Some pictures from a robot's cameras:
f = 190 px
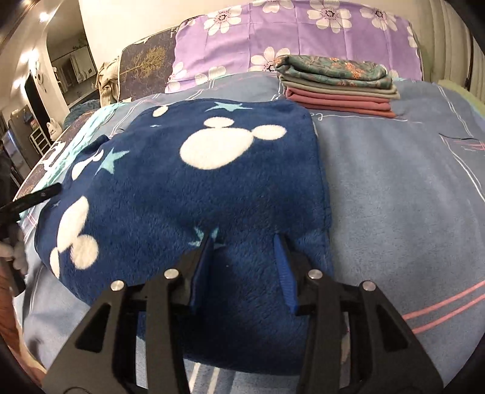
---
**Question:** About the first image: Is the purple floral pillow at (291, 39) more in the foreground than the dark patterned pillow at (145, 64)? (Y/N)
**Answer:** Y.

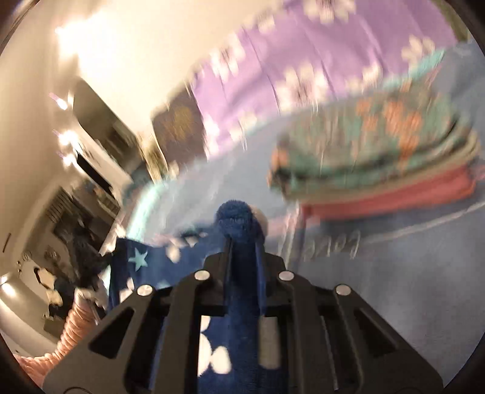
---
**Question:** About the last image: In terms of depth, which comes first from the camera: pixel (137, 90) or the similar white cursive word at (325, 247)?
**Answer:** The similar white cursive word at (325, 247).

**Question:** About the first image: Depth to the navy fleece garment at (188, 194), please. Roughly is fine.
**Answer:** 5 inches.

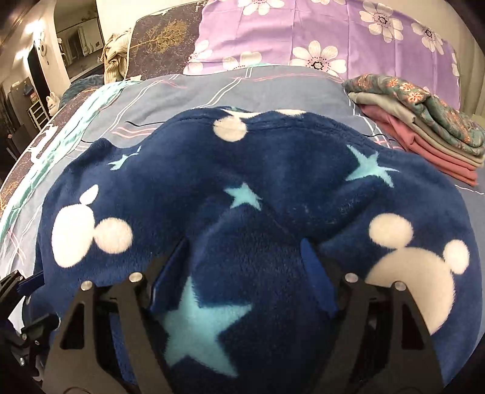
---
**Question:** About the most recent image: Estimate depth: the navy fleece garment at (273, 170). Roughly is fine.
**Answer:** 5 inches.

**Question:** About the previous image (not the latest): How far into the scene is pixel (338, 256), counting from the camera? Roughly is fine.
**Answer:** 6 inches.

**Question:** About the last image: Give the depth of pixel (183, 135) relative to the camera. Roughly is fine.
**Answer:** 6 inches.

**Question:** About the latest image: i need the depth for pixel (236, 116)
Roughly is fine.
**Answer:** 6 inches.

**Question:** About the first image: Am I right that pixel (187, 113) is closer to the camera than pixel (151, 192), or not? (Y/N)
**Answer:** N.

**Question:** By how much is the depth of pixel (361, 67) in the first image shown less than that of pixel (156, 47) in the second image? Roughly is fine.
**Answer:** 25 inches.

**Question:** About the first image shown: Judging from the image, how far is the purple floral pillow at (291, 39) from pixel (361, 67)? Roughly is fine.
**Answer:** 27 inches.

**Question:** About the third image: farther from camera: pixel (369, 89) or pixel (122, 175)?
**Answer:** Pixel (369, 89).

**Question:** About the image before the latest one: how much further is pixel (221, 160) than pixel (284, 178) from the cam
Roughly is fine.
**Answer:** 20 inches.

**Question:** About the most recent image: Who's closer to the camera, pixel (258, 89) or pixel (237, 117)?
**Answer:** Pixel (237, 117).

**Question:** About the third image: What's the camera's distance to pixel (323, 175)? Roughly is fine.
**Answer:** 5 inches.

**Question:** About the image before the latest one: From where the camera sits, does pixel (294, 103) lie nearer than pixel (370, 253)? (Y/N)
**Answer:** N.

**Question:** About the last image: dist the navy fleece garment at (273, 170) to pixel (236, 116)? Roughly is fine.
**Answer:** 3 inches.

